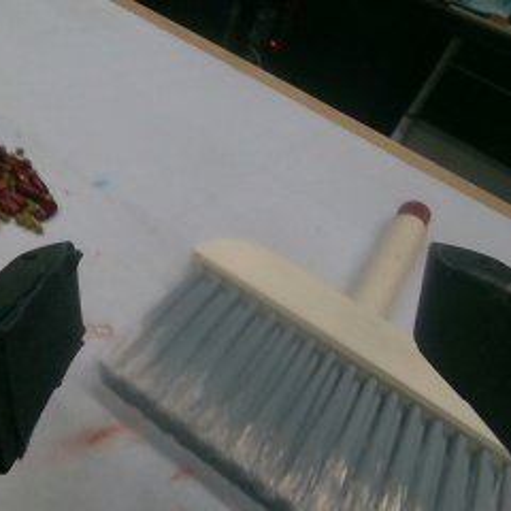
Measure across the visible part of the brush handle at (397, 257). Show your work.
Physical size ≈ 2.2 cm
Edges: (376, 247), (410, 264)
Apparent size = √((410 - 376)² + (264 - 247)²) = 38 px
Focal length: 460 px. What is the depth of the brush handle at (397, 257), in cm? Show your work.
Depth = focal length · physical size / apparent size = 460 · 2.2 / 38 = 26.6 cm
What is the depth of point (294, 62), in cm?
182.0
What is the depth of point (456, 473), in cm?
17.3
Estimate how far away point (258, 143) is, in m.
0.363
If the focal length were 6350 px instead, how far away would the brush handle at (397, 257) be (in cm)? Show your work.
Depth = focal length · physical size / apparent size = 6350 · 2.2 / 38 = 367.6 cm
